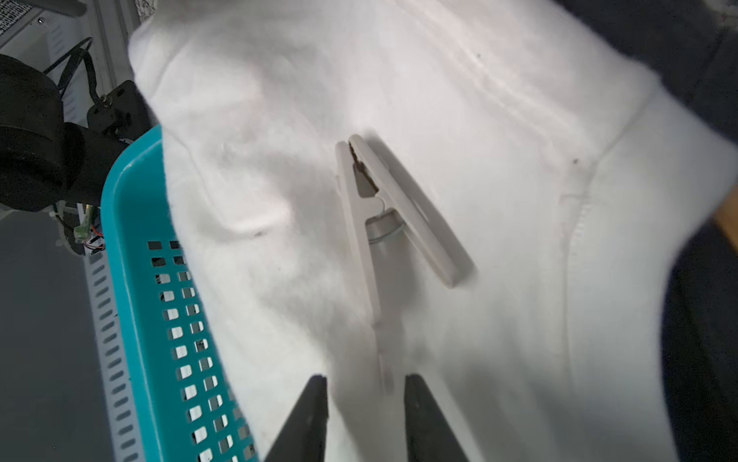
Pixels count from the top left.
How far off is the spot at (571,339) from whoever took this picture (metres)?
0.093 m

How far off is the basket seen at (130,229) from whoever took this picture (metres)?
0.197 m

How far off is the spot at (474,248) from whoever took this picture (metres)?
0.111 m

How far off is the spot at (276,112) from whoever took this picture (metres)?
0.130 m

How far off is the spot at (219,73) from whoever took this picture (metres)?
0.127 m

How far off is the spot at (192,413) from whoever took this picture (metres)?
0.185 m

